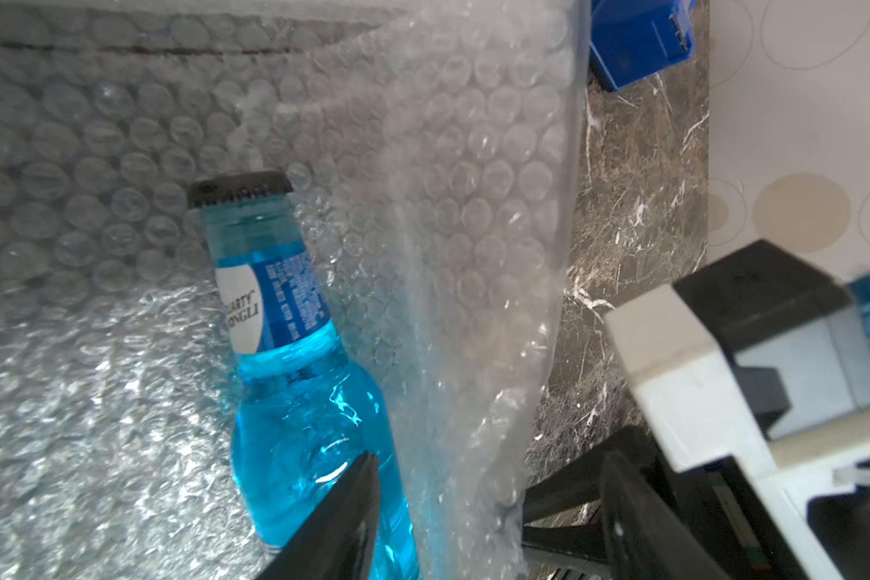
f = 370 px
Q: Is the bubble wrap near x=117, y=374 higher or lower than the gripper's aim point in the wrist camera, and by what distance in cm? Count down as positive.
A: -0.3
Q: The blue bottle near x=313, y=415 sits on which side of the fingers, left or right?
A: left
Q: Should you shift left or right to be lined up with the bubble wrap near x=117, y=374?
A: left
Q: How far ahead along the tool axis is the blue bottle near x=313, y=415 from the TCP in cm?
A: 2.3
